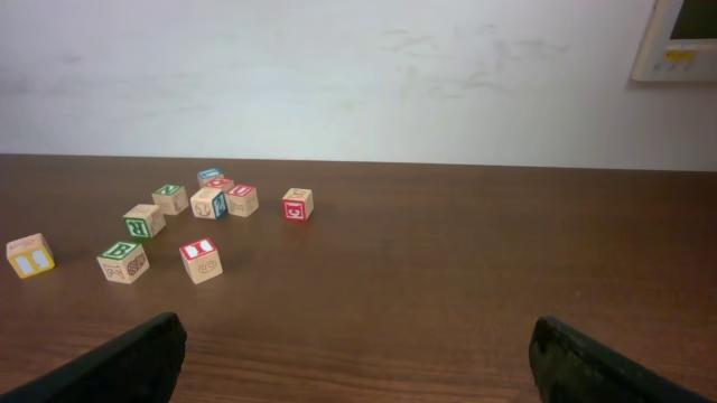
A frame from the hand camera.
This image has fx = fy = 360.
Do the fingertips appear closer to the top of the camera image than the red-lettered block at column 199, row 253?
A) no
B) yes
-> A
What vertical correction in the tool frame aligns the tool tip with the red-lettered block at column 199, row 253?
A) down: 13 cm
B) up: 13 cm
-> A
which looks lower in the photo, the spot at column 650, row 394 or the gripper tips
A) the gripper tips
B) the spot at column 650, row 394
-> B
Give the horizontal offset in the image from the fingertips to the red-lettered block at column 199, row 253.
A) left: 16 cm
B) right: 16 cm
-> A
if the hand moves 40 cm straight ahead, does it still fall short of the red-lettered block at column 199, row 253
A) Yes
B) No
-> B
